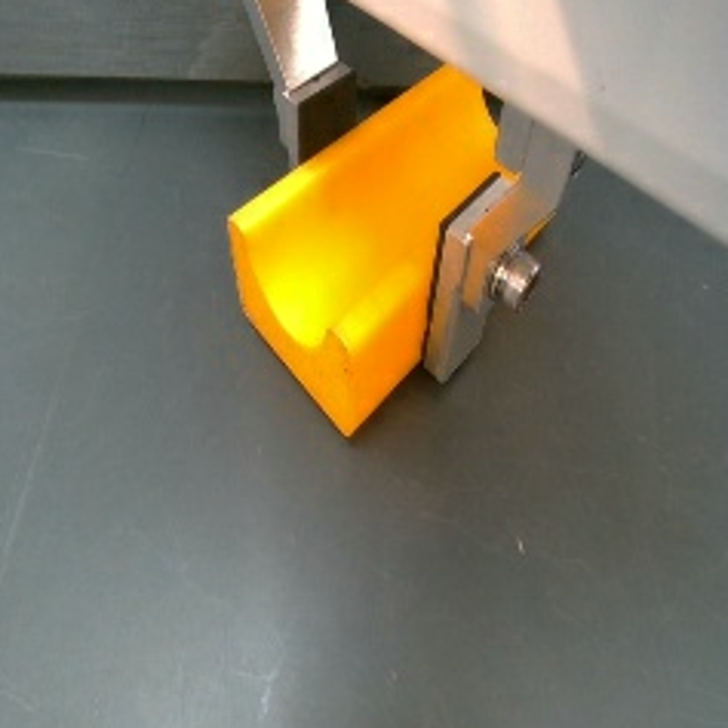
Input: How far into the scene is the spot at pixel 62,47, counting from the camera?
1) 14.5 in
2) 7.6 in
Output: 2
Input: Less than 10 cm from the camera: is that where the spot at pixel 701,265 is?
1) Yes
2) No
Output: 2
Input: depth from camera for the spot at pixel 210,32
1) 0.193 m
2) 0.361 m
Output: 1
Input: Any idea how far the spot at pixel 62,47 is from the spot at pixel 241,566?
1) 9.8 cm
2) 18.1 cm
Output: 2
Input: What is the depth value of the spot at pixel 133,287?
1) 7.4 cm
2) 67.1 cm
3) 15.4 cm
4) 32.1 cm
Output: 3
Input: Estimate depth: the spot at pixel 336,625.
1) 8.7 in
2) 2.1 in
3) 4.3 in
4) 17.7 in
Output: 3
